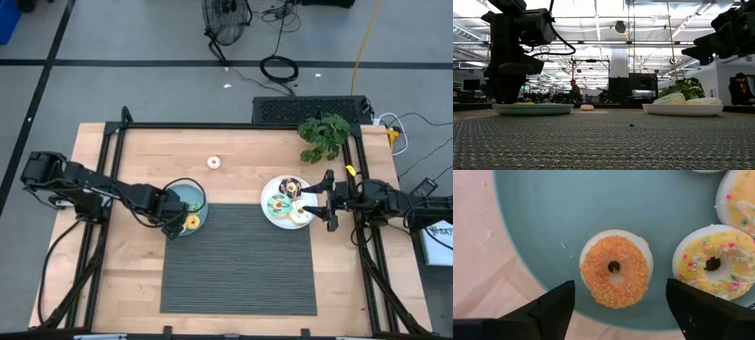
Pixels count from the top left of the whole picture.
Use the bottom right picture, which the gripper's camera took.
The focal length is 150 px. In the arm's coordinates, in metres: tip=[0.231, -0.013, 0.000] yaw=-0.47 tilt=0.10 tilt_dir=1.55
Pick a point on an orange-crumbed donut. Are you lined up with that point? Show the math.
Orange-crumbed donut: pixel (615, 267)
Spot straight below the gripper: (618, 279)
Error right in the image ≈ -0.003 m
Error up in the image ≈ 0.008 m
Image right, in the arm's axes = (cos(yaw), sin(yaw)) = (cos(-0.47), sin(-0.47)) = (0.892, -0.453)
Image up, in the arm's axes = (-sin(yaw), cos(yaw)) = (0.453, 0.892)
Move = error right × image right + error up × image up = -0.003 × (0.892, -0.453) + 0.008 × (0.453, 0.892) = (0.001, 0.008) m
Goal = tip + move = (0.231, -0.013) + (0.001, 0.008) = (0.232, -0.005) m
Distance to move = √(0.001² + 0.008²) = 0.008 m
Lined up (within 0.02 m)? 0.008 < 0.02, so yes
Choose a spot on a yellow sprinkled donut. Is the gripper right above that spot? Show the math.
Yellow sprinkled donut: pixel (713, 267)
Spot straight below the gripper: (618, 279)
Error right in the image ≈ 0.067 m
Error up in the image ≈ 0.011 m
Image right, in the arm's axes = (cos(yaw), sin(yaw)) = (cos(-0.47), sin(-0.47)) = (0.892, -0.453)
Image up, in the arm's axes = (-sin(yaw), cos(yaw)) = (0.453, 0.892)
Move = error right × image right + error up × image up = 0.067 × (0.892, -0.453) + 0.011 × (0.453, 0.892) = (0.065, -0.021) m
Goal = tip + move = (0.231, -0.013) + (0.065, -0.021) = (0.296, -0.034) m
Distance to move = √(0.065² + (-0.021)²) = 0.068 m
Lined up (within 0.02 m)? 0.068 ≥ 0.02, so no
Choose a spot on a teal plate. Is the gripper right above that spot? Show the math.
Teal plate: pixel (570, 199)
Spot straight below the gripper: (618, 279)
Error right in the image ≈ -0.038 m
Error up in the image ≈ 0.059 m
Image right, in the arm's axes = (cos(yaw), sin(yaw)) = (cos(-0.47), sin(-0.47)) = (0.892, -0.453)
Image up, in the arm's axes = (-sin(yaw), cos(yaw)) = (0.453, 0.892)
Move = error right × image right + error up × image up = -0.038 × (0.892, -0.453) + 0.059 × (0.453, 0.892) = (-0.007, 0.070) m
Goal = tip + move = (0.231, -0.013) + (-0.007, 0.070) = (0.224, 0.057) m
Distance to move = √((-0.007)² + 0.070²) = 0.070 m
Lined up (within 0.02 m)? 0.070 ≥ 0.02, so no
